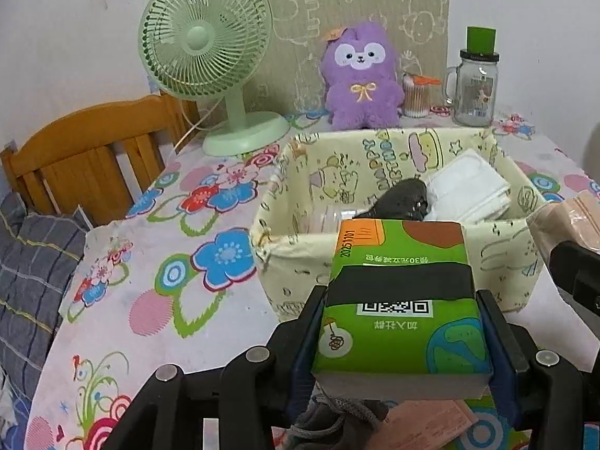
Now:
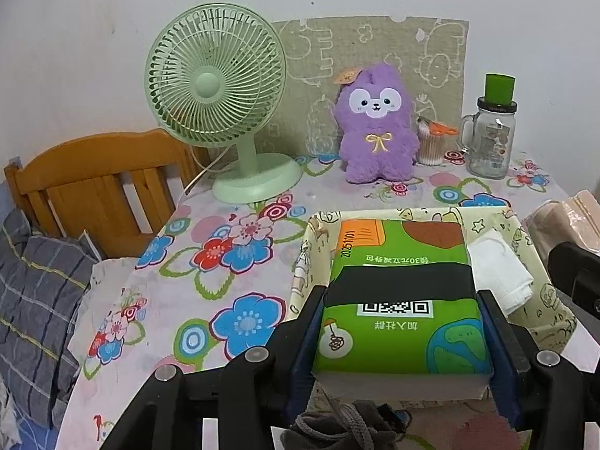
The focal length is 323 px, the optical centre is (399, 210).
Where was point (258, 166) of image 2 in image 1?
[247, 122]
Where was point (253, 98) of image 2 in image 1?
[240, 49]
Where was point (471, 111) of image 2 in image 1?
[455, 62]
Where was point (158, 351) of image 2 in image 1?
[140, 287]
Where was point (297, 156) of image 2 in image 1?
[285, 114]
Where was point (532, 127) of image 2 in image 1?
[518, 83]
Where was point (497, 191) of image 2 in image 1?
hidden
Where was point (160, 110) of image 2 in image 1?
[152, 66]
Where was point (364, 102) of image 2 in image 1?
[348, 55]
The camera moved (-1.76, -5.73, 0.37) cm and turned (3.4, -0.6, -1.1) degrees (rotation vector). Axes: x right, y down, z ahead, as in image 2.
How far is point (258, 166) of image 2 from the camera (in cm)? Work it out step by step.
Match in image 1: (247, 122)
Lens distortion: too large to triangulate
Estimated depth ≈ 55.5 cm
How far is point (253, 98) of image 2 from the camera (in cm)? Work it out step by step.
Match in image 1: (240, 49)
Lens distortion: too large to triangulate
Estimated depth ≈ 38.3 cm
